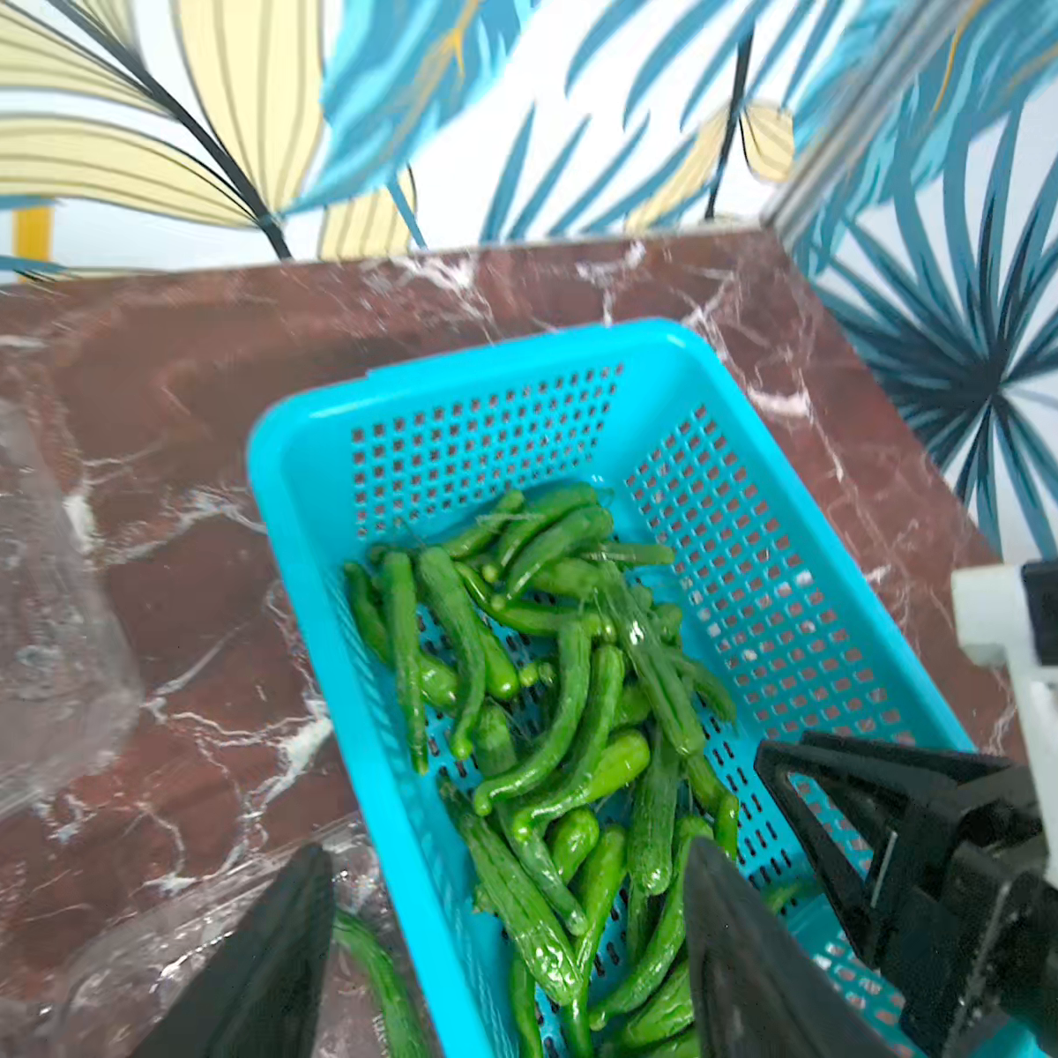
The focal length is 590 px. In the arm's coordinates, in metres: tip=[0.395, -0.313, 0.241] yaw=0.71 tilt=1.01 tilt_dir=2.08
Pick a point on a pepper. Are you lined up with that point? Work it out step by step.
Pepper: at (384, 985)
Going straight down, the gripper lands at: (394, 871)
Gap right in the picture ≈ 0.012 m
Gap up in the picture ≈ -0.039 m
Picture right, in the arm's axes = (cos(yaw), sin(yaw)) = (cos(0.71), sin(0.71)) = (0.758, 0.652)
Picture up, in the arm's axes = (-sin(yaw), cos(yaw)) = (-0.652, 0.758)
Move = gap right × picture right + gap up × picture up = 0.012 × (0.758, 0.652) + (-0.039) × (-0.652, 0.758) = (0.035, -0.022) m
Target = tip + move = (0.395, -0.313) + (0.035, -0.022) = (0.430, -0.335) m
Length of the move = √(0.035² + (-0.022)²) = 0.041 m
Lined up (within 0.02 m)? 0.041 ≥ 0.02, so no
